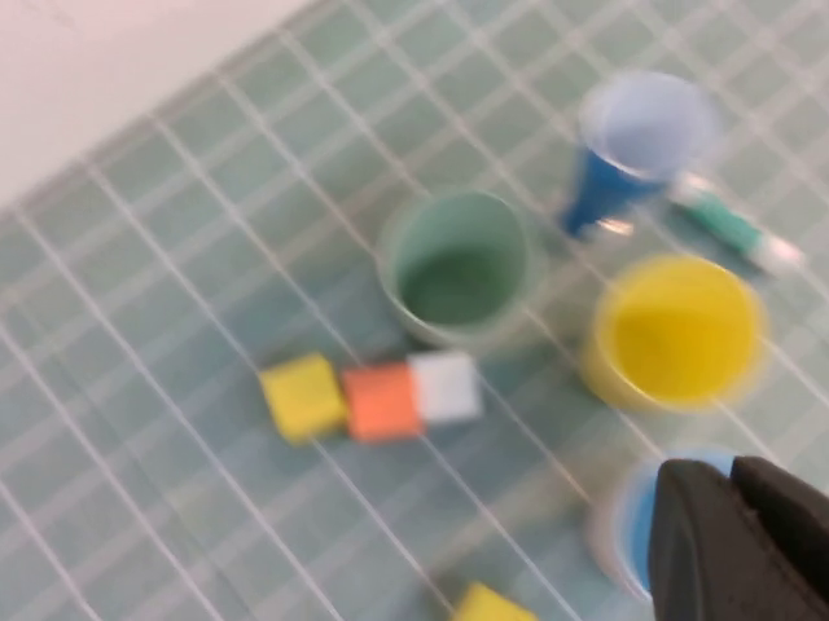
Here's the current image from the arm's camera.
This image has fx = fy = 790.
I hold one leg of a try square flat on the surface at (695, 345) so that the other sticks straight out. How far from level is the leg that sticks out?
10°
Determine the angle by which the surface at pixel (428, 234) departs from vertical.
3°
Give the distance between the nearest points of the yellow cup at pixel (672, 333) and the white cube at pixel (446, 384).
5.9 cm
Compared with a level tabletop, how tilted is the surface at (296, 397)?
2°
